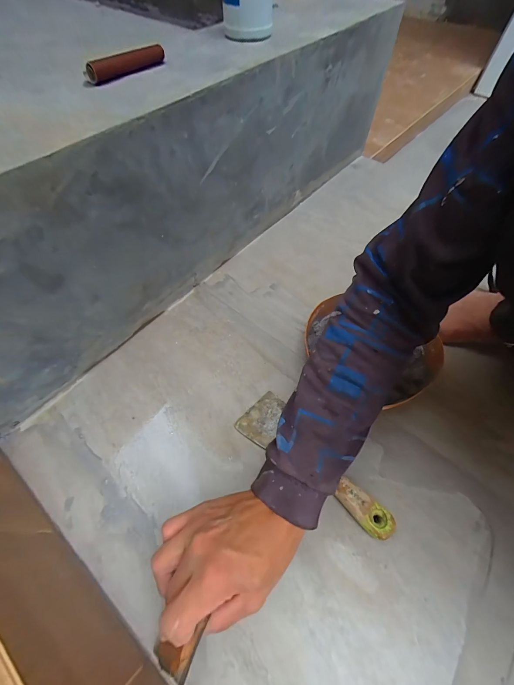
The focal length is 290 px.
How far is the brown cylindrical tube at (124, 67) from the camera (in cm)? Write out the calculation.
Endpoints: (85, 75), (164, 54)
True span ≈ 9.5 cm
Apparent span = √((164 − 85)² + (75 − 54)²) = 82 px
Distance from the camera = focal length × true span ÷ apparent span = 290 × 9.5 ÷ 82 = 33.6 cm
